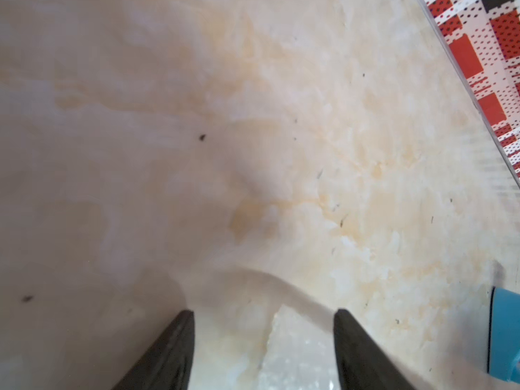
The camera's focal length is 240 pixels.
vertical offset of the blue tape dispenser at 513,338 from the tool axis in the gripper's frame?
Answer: 187 millimeters down
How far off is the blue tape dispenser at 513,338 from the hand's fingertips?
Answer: 372 millimeters
